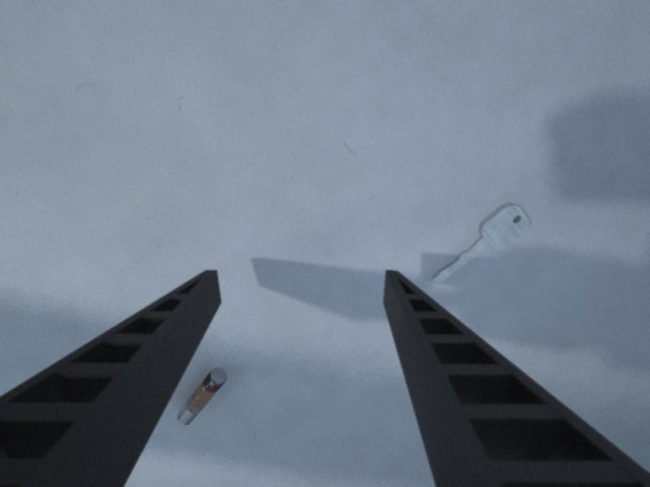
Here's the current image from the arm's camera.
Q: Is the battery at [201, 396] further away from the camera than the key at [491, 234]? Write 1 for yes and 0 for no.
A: 1
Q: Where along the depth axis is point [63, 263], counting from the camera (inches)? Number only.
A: 5.4
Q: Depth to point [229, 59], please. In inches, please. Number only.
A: 4.1
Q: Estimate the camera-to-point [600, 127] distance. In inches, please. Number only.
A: 5.3
